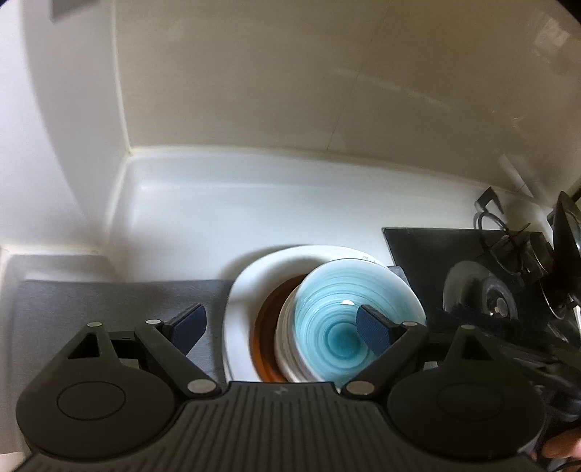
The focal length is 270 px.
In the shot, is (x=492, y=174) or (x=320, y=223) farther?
(x=492, y=174)

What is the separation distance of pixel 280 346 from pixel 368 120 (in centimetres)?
29.2

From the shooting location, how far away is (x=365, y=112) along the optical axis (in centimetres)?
30.4

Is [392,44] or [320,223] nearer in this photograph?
[392,44]

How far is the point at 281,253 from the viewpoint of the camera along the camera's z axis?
273 mm

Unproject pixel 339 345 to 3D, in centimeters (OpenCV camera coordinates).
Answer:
(4.7, 8.6, 21.3)

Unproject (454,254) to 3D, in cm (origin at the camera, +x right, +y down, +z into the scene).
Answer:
(28.7, 1.9, 38.7)

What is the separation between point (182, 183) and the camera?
340 millimetres

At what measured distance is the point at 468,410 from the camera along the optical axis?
42 millimetres

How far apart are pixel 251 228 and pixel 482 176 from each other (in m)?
0.489

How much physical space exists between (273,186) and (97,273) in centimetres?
25.8

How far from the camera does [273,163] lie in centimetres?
34.7

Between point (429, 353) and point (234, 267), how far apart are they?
0.788ft

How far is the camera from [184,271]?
278 mm

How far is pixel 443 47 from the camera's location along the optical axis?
0.216 meters

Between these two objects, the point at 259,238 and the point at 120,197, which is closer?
the point at 120,197

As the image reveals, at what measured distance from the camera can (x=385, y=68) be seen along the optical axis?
0.249 m

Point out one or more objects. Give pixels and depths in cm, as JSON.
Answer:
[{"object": "large white plate", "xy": [239, 297], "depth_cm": 24.1}, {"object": "white counter", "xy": [236, 218], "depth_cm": 33.4}, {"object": "blue swirl bowl", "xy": [337, 319], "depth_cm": 21.8}, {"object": "brown dish", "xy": [267, 326], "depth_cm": 23.7}, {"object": "grey mat", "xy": [90, 301], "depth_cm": 22.0}]
